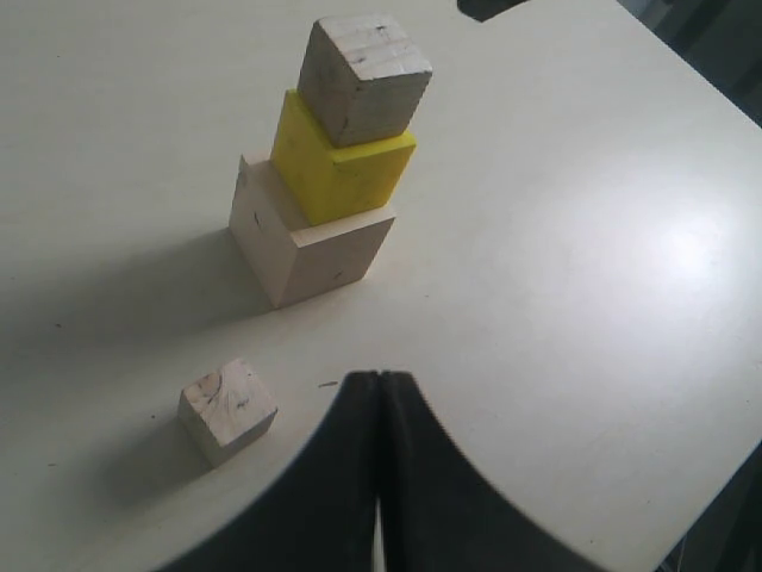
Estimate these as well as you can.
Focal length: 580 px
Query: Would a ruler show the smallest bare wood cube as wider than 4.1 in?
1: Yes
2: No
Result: 2
